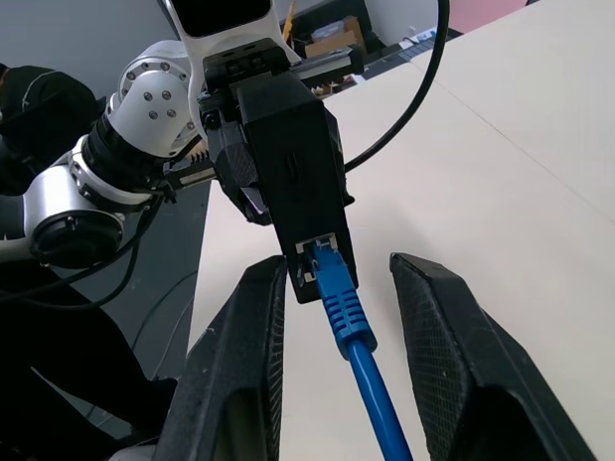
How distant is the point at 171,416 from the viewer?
0.188ft

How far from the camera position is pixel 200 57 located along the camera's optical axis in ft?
0.542

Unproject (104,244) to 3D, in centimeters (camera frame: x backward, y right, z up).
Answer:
(-28.3, -14.8, -1.1)

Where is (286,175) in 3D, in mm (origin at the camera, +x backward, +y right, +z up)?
(-118, -6, 17)

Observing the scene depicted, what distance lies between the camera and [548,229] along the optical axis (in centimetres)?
33.5

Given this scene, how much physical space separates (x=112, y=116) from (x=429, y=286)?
0.766 feet

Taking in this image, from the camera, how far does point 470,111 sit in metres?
0.508

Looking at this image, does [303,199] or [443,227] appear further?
[443,227]

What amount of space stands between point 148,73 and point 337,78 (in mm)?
112

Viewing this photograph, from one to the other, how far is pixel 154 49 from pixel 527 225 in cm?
32.4

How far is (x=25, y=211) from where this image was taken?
272 millimetres

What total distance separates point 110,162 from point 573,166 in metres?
0.404

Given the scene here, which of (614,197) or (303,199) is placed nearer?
(303,199)

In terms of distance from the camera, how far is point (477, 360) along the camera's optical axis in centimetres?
6.0

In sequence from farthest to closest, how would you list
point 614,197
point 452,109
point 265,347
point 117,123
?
point 452,109 → point 614,197 → point 117,123 → point 265,347

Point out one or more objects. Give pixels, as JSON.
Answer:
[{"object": "blue Ethernet cable", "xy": [360, 361]}]

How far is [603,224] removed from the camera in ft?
1.051

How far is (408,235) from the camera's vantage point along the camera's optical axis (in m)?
0.389
